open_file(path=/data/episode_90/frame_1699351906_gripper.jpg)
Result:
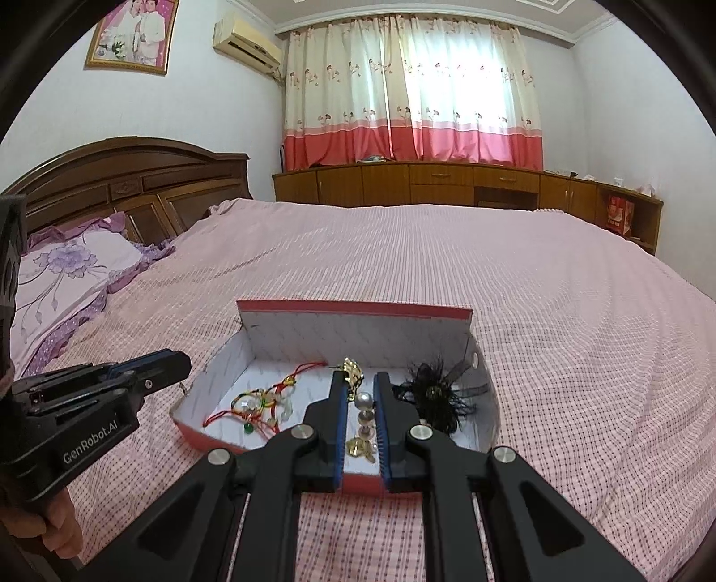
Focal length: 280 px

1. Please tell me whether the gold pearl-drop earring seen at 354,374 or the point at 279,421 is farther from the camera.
point at 279,421
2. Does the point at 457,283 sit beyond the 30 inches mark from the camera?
No.
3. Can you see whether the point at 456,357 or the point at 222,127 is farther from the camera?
point at 222,127
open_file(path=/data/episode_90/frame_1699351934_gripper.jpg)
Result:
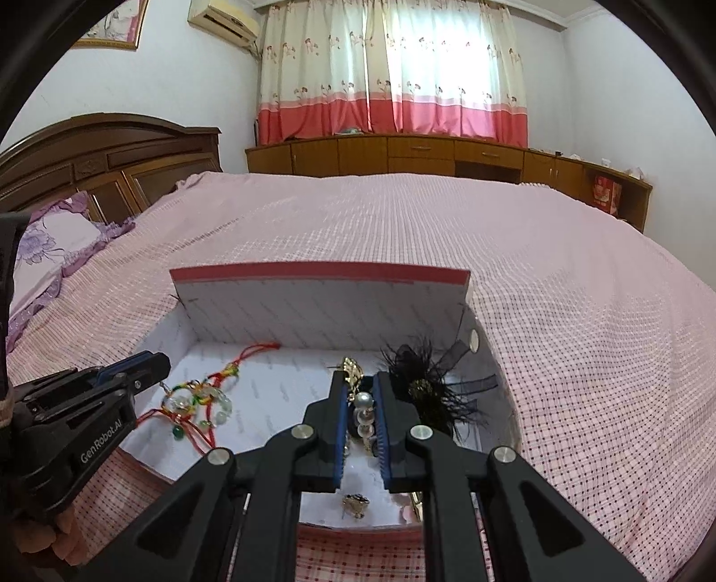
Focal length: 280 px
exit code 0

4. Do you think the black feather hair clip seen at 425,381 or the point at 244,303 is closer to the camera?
black feather hair clip seen at 425,381
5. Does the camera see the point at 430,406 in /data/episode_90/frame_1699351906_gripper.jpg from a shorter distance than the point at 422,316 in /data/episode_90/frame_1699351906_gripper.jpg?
Yes.
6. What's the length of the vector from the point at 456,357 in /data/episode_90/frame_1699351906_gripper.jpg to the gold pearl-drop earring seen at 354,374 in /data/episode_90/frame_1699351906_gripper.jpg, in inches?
7.9
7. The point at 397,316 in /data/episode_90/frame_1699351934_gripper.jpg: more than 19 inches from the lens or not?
No.
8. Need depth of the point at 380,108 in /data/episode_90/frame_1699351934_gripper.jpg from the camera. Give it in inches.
72.0
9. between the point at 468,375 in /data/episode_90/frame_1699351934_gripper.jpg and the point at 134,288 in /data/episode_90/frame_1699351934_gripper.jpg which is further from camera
point at 134,288 in /data/episode_90/frame_1699351934_gripper.jpg
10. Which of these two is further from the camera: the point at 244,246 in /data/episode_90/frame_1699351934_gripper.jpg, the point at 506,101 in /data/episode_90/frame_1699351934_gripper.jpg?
point at 506,101 in /data/episode_90/frame_1699351934_gripper.jpg
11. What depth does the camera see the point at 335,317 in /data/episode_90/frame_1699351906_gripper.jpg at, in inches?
11.7
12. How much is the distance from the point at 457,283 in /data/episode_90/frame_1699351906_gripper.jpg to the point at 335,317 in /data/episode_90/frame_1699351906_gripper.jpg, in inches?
10.8
